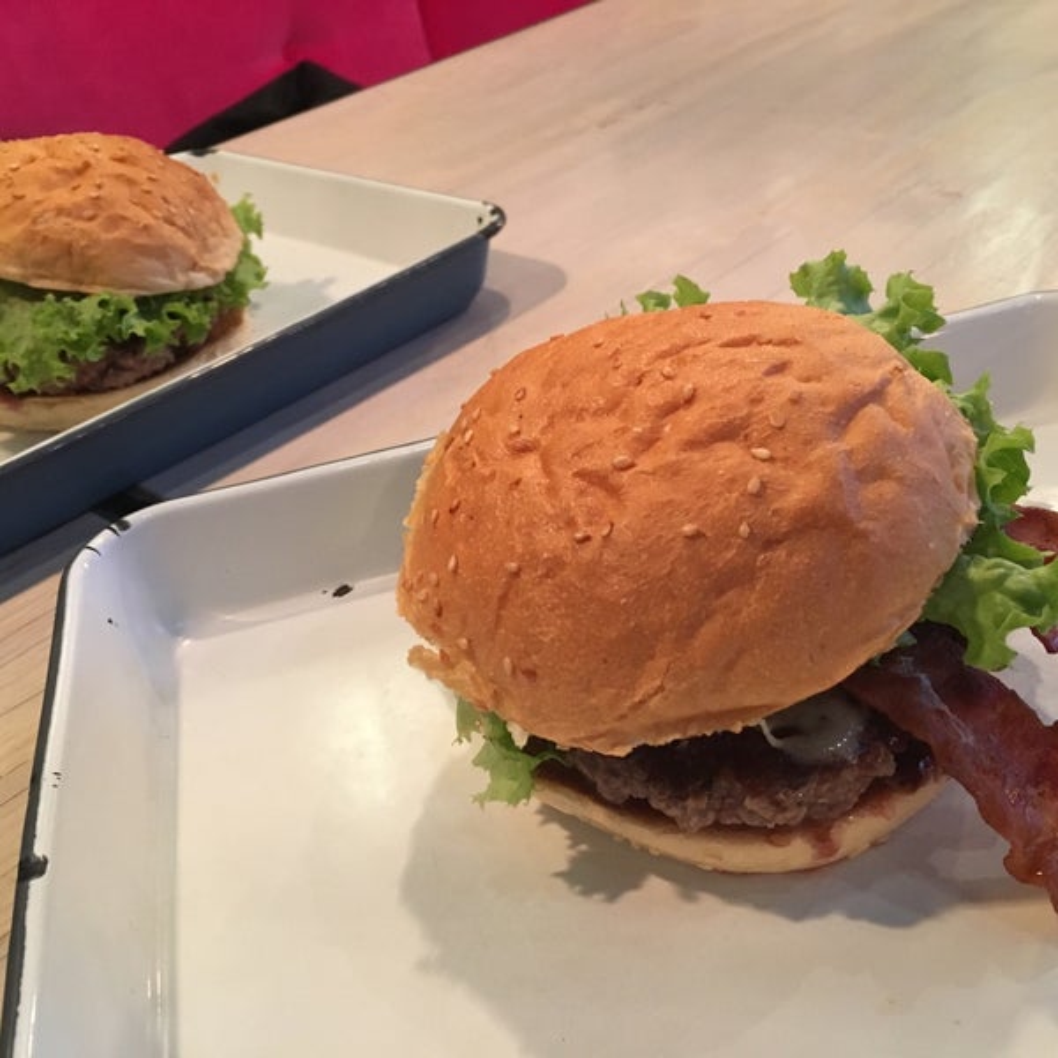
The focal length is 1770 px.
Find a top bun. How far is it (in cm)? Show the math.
Position in the image: (683, 524)
Endpoints: (402, 609), (968, 429)
Apparent size = √((968 − 402)² + (609 − 429)²) = 594 px
Physical size ≈ 11.5 cm
Depth = focal length × physical size ÷ apparent size = 1770 × 11.5 ÷ 594 = 34.3 cm
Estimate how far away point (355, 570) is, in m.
0.472
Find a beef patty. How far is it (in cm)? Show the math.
Position in the image: (753, 776)
Endpoints: (549, 766), (933, 769)
Apparent size = √((933 − 549)² + (769 − 766)²) = 384 px
Physical size ≈ 7.8 cm
Depth = focal length × physical size ÷ apparent size = 1770 × 7.8 ÷ 384 = 36.0 cm
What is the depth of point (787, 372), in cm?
34.6
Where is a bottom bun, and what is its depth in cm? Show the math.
Position in the image: (745, 838)
Endpoints: (533, 792), (924, 806)
Apparent size = √((924 − 533)² + (806 − 792)²) = 391 px
Physical size ≈ 8.1 cm
Depth = focal length × physical size ÷ apparent size = 1770 × 8.1 ÷ 391 = 36.7 cm
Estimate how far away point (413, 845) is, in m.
0.396
